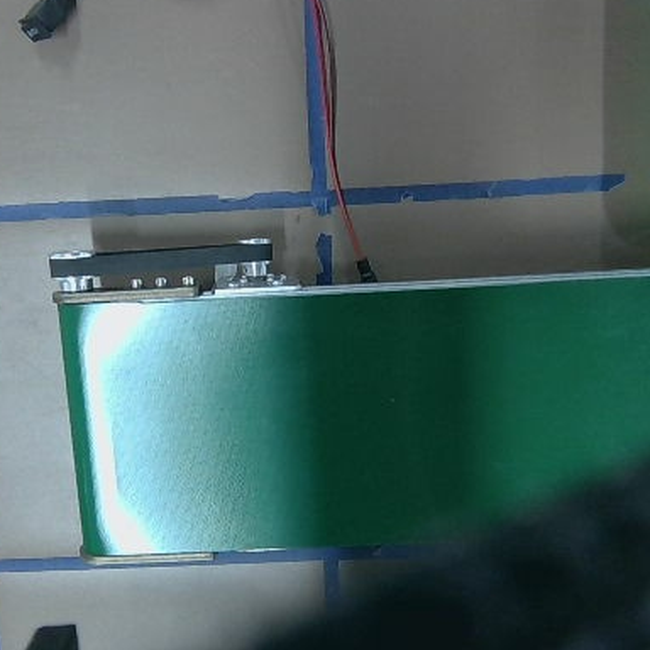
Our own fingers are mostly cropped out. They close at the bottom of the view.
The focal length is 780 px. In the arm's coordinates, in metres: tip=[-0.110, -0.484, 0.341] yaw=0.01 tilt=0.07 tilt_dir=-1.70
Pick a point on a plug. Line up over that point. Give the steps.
Plug: at (51, 11)
Where the gripper would land: (280, 370)
Offset right in the picture ≈ -0.126 m
Offset up in the picture ≈ 0.201 m
Picture right, in the arm's axes = (cos(yaw), sin(yaw)) = (cos(0.01), sin(0.01)) = (1.000, 0.010)
Picture up, in the arm's axes = (-sin(yaw), cos(yaw)) = (-0.010, 1.000)
Move = offset right × picture right + offset up × picture up = -0.126 × (1.000, 0.010) + 0.201 × (-0.010, 1.000) = (-0.128, 0.200) m
New position = tip + move = (-0.110, -0.484) + (-0.128, 0.200) = (-0.238, -0.284) m
Distance to move = √((-0.128)² + 0.200²) = 0.237 m
Lined up before moving (within 0.02 m)? 0.237 ≥ 0.02, so no
